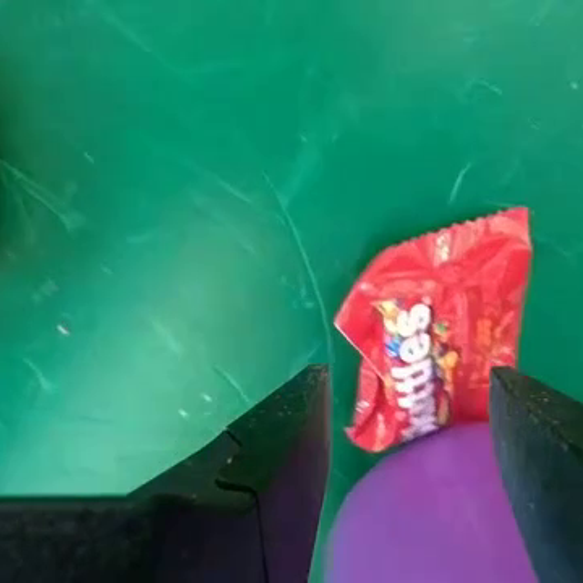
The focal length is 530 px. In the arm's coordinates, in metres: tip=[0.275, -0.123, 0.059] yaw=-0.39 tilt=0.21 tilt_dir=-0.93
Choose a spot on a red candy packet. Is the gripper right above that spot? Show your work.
Red candy packet: at (429, 314)
Where the gripper would land: (366, 283)
Offset right in the image ≈ 0.020 m
Offset up in the image ≈ -0.011 m
Image right, in the arm's axes = (cos(yaw), sin(yaw)) = (cos(-0.39), sin(-0.39)) = (0.925, -0.380)
Image up, in the arm's axes = (-sin(yaw), cos(yaw)) = (0.380, 0.925)
Move = offset right · image right + offset up · image up = 0.020 · (0.925, -0.380) + (-0.011) · (0.380, 0.925) = (0.014, -0.018) m
Goal = tip + move = (0.275, -0.123) + (0.014, -0.018) = (0.289, -0.141) m
Distance to move = √(0.014² + (-0.018)²) = 0.023 m
Lined up (within 0.02 m)? 0.023 ≥ 0.02, so no
